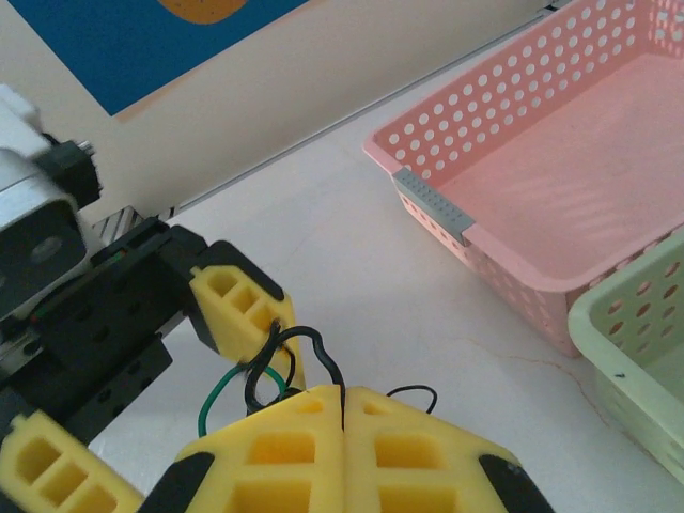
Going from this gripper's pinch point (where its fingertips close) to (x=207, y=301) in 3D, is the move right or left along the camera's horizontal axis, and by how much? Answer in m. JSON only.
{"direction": "left", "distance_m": 0.056}

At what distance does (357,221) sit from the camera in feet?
1.32

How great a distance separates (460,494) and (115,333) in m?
0.16

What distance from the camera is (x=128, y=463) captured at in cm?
32.7

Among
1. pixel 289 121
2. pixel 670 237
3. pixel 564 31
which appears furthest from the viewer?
pixel 289 121

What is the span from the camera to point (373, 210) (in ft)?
1.33

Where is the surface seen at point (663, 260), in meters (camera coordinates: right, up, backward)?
(0.134, -0.002, -0.173)

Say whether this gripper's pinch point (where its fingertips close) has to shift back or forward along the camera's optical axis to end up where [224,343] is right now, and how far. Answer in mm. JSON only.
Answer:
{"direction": "forward", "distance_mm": 100}

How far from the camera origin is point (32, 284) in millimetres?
137

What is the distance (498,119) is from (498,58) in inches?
1.99

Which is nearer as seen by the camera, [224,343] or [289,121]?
[224,343]

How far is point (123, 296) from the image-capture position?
0.17 meters

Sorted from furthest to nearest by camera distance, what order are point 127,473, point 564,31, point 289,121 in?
point 289,121, point 564,31, point 127,473

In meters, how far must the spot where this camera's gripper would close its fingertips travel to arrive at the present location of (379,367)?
0.20

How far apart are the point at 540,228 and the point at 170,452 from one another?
1.058 ft

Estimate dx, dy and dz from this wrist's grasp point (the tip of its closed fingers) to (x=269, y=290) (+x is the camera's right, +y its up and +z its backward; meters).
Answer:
(-0.031, 0.019, -0.086)

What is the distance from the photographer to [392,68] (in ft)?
2.03

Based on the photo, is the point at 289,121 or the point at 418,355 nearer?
the point at 418,355

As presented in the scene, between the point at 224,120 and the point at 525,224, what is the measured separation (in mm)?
467

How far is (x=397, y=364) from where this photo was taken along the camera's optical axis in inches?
11.23

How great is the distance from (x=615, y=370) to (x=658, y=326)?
0.244 ft

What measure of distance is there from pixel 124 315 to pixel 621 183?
0.33m

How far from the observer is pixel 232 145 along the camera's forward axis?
0.64 meters

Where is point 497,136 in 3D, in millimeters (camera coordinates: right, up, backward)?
(141, 108, -375)

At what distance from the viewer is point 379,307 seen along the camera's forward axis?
1.065 ft

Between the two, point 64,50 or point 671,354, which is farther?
point 64,50

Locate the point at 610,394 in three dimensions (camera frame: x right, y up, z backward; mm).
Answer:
(129, -66, -197)
